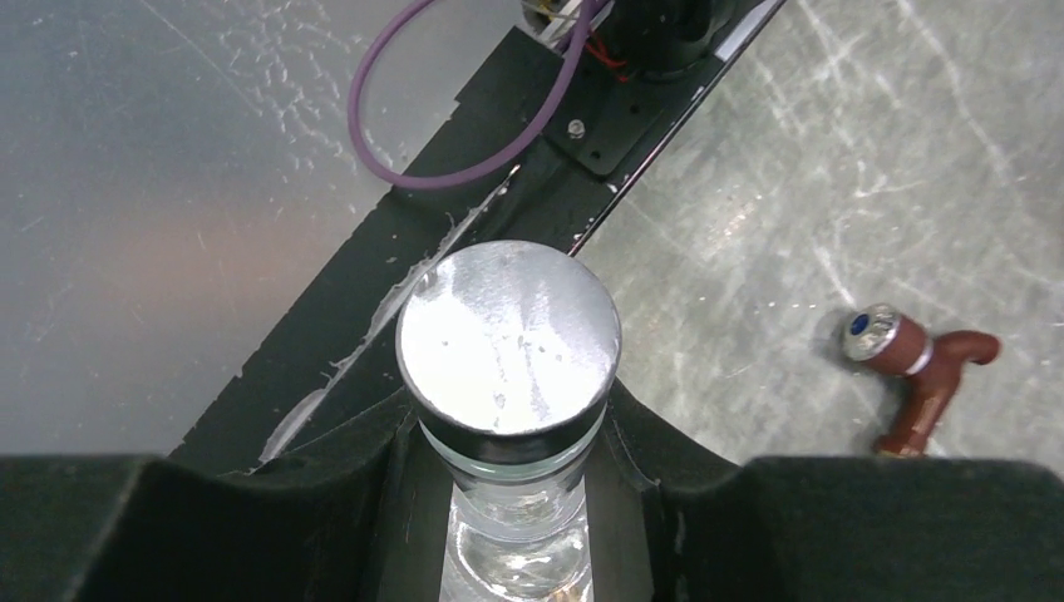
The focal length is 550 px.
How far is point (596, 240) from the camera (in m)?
0.355
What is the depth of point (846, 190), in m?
0.353
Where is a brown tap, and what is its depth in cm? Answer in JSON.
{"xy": [888, 344], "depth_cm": 30.7}
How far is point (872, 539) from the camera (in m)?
0.031
